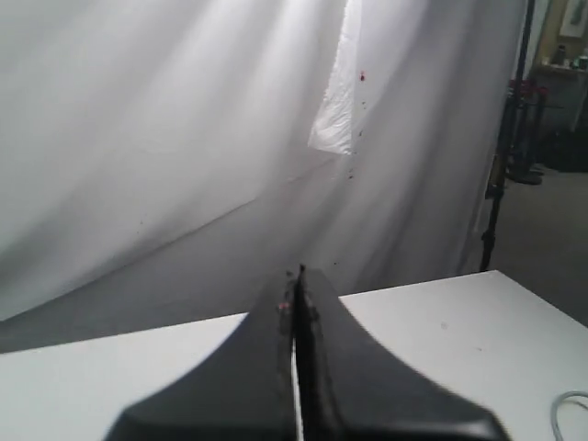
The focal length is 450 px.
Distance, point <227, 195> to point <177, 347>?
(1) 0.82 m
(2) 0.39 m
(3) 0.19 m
2
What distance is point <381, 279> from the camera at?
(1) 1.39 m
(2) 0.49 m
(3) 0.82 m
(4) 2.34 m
1
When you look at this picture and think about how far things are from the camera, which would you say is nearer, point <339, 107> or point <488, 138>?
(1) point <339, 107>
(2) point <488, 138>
1
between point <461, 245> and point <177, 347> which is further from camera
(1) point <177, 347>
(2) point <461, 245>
2
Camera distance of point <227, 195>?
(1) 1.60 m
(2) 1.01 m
2
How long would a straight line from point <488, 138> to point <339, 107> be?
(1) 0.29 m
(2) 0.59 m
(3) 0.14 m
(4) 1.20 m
2
